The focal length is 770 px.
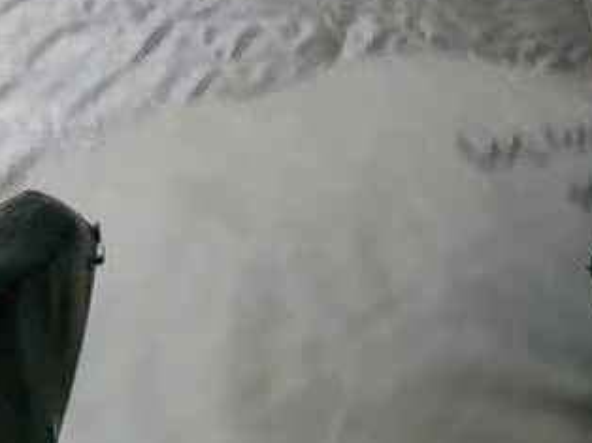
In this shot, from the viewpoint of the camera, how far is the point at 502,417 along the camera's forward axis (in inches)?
11.44

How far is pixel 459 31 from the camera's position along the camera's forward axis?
36.21 inches

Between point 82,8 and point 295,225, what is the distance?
542 millimetres

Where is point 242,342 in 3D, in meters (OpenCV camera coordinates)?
(-0.019, 0.043, 0.277)

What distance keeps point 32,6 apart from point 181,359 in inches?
23.40

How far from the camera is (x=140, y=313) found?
0.279 meters

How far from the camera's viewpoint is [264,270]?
11.93 inches

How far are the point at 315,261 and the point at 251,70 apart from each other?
18.51 inches

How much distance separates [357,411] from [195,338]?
6.2 centimetres

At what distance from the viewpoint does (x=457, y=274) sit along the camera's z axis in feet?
1.069

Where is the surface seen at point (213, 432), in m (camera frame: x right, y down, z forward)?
(-0.027, 0.068, 0.251)

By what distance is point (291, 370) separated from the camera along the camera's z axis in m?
0.274

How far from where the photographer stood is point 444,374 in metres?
0.290

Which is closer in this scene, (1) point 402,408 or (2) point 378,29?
(1) point 402,408

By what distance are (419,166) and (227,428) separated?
0.173 m

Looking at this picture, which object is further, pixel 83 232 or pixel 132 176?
pixel 132 176

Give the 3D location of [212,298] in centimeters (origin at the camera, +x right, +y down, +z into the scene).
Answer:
(-3.2, 2.9, 28.9)

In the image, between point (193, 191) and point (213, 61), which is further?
point (213, 61)

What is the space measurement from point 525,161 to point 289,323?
18.2 cm

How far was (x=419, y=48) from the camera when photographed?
86.7cm

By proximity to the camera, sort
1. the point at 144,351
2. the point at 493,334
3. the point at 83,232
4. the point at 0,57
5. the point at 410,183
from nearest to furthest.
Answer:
1. the point at 83,232
2. the point at 144,351
3. the point at 493,334
4. the point at 410,183
5. the point at 0,57

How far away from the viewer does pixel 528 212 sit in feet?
1.212

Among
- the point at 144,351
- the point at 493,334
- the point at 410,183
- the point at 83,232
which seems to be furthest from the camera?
the point at 410,183
